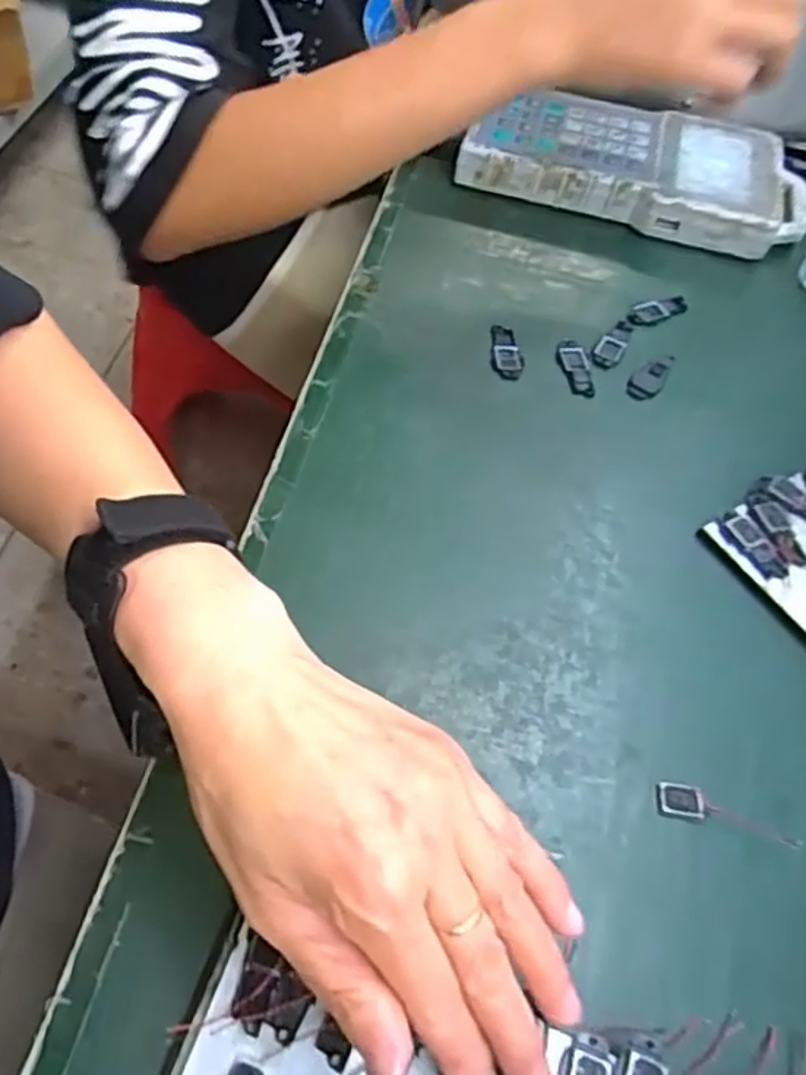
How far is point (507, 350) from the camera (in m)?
0.468
